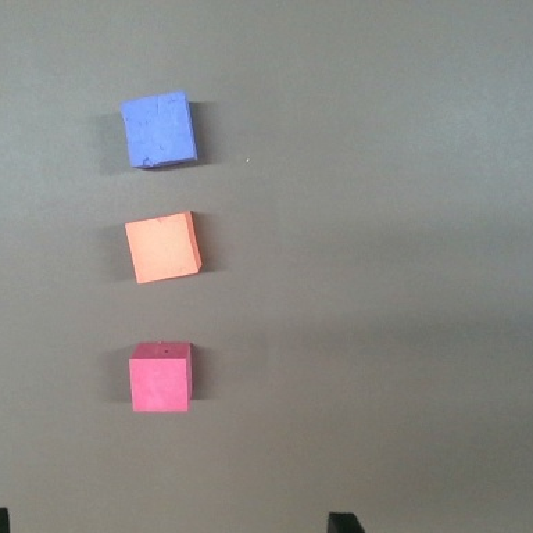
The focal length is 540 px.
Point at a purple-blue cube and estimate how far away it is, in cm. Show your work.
Pixel: (157, 121)
Edges: (153, 96), (164, 163)
Apparent span = sqrt((164 - 153)**2 + (163 - 96)**2) = 68 px
True span ~ 6.0 cm
Distance from the camera = focal length * true span / apparent span = 540 * 6.0 / 68 = 47.6 cm
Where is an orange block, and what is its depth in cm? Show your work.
Pixel: (163, 243)
Edges: (131, 254), (195, 241)
Apparent span = sqrt((195 - 131)**2 + (254 - 241)**2) = 65 px
True span ~ 6.4 cm
Distance from the camera = focal length * true span / apparent span = 540 * 6.4 / 65 = 53.2 cm
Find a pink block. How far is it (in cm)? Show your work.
Pixel: (160, 364)
Edges: (160, 343), (160, 411)
Apparent span = 411 - 343 = 68 px
True span ~ 7.5 cm
Distance from the camera = focal length * true span / apparent span = 540 * 7.5 / 68 = 59.6 cm
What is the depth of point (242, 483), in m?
0.657
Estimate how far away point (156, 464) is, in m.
0.654
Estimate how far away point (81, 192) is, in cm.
57.1
